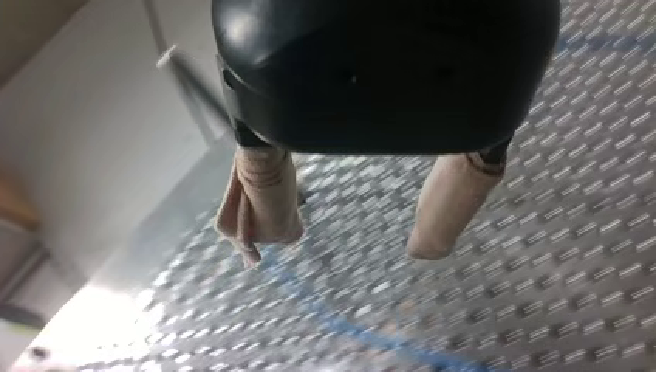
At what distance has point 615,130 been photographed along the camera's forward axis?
307mm

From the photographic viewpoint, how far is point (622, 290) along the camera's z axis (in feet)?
0.85

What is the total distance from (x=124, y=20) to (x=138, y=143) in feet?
2.48

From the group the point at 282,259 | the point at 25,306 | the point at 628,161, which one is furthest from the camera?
the point at 25,306

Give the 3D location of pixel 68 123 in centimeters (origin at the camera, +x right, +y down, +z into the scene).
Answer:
(-100.5, -29.4, 179.4)

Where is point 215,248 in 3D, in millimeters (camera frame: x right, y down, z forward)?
(-93, 38, 374)

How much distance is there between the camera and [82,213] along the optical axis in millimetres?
1527

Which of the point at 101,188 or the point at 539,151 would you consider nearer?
the point at 539,151

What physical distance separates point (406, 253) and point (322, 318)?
71 millimetres

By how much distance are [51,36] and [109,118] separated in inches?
33.56

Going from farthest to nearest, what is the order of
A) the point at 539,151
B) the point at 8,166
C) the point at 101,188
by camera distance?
the point at 8,166 > the point at 101,188 > the point at 539,151

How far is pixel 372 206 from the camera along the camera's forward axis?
1.123ft

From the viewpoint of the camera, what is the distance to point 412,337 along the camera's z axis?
0.29 meters

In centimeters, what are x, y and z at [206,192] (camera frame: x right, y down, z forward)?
(-11.0, -0.7, 40.6)

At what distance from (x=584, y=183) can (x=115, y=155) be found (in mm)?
1595

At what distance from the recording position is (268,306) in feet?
1.09

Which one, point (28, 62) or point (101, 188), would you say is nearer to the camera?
point (101, 188)

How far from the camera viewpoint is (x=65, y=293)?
1.39m

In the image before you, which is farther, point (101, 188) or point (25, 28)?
point (25, 28)

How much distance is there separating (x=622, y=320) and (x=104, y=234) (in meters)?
1.48

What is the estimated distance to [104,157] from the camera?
162.2 centimetres

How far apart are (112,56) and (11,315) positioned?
118.2cm

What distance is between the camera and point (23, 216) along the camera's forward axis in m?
1.47
